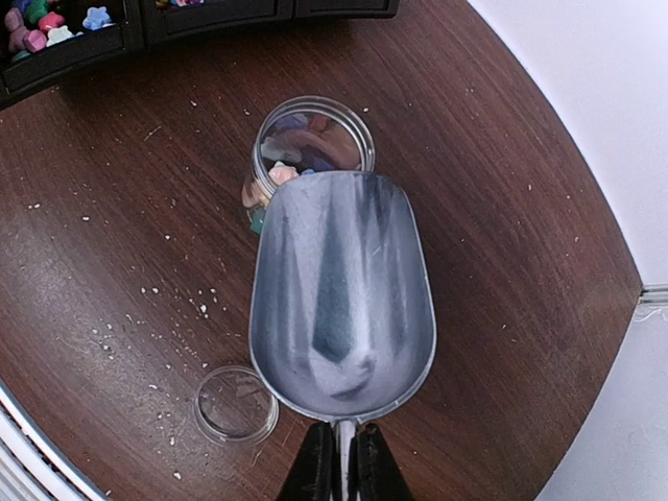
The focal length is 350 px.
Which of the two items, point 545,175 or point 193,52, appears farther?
point 545,175

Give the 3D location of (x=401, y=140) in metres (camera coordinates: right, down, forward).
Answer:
(0.060, -0.104, 0.331)

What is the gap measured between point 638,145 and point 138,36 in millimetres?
606

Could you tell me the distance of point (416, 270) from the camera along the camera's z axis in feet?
0.390

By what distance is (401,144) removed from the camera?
33.0 centimetres

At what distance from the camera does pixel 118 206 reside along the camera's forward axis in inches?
9.46

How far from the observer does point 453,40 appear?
0.383 meters

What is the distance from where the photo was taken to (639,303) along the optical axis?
0.468 m

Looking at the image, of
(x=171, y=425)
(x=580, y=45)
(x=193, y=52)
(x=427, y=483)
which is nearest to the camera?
(x=171, y=425)

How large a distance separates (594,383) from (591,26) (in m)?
0.500

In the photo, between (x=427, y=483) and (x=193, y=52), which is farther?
(x=427, y=483)

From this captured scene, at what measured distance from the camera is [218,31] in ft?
0.726

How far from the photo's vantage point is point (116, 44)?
18.0 centimetres

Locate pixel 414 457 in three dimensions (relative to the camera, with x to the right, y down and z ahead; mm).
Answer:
(72, 202, 295)

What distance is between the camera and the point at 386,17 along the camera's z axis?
29.3cm

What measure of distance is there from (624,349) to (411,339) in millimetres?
565

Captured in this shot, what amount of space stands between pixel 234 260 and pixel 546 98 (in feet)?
1.583

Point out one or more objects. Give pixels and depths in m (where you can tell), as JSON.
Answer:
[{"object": "open clear jar", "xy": [314, 137]}, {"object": "empty metal scoop", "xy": [343, 293], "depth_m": 0.118}]
